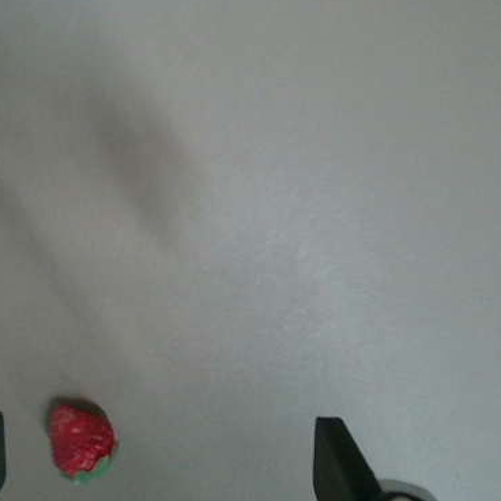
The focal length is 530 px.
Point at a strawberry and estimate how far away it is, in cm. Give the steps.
Location: (83, 440)
Endpoints: (75, 400), (90, 479)
Size in the image = sqrt((90 - 75)^2 + (479 - 400)^2) = 80 px
Real size: about 3.8 cm
Distance = focal length * real size / size in the image = 530 * 3.8 / 80 = 25.2 cm
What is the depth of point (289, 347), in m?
0.27
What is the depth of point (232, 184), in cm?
23.6
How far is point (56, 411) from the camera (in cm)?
25.9
